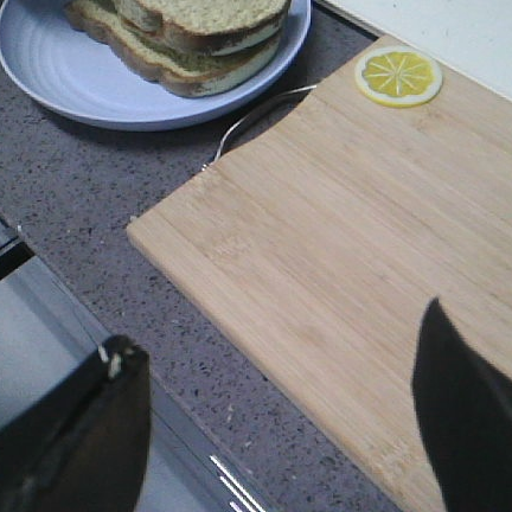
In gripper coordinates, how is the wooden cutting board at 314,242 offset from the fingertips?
right: 23mm; down: 58mm; forward: 200mm
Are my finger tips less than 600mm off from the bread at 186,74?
yes
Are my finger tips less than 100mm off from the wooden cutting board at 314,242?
no
